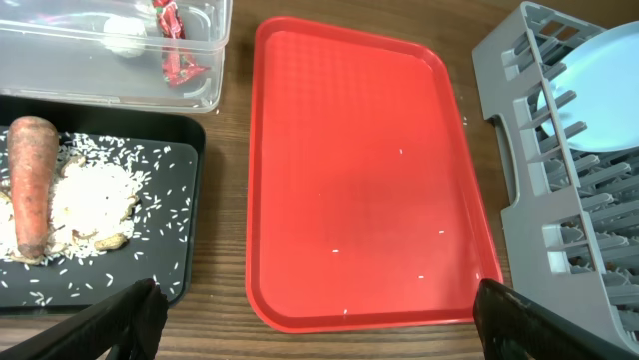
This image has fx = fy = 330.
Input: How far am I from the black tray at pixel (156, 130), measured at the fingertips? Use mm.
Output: approx. 307 millimeters
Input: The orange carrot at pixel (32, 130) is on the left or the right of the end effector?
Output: left
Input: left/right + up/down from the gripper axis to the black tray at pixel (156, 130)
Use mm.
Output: 170 millimeters to the left, then 28 millimeters down
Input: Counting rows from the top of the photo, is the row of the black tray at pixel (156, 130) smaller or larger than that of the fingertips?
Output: smaller
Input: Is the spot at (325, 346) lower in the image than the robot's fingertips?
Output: yes
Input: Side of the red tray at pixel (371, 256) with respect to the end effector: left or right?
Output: right
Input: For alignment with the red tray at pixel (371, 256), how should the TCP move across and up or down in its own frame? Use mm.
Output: 58 millimeters to the right, then 162 millimeters down
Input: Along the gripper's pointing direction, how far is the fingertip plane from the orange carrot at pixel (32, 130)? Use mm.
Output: approx. 206 millimeters
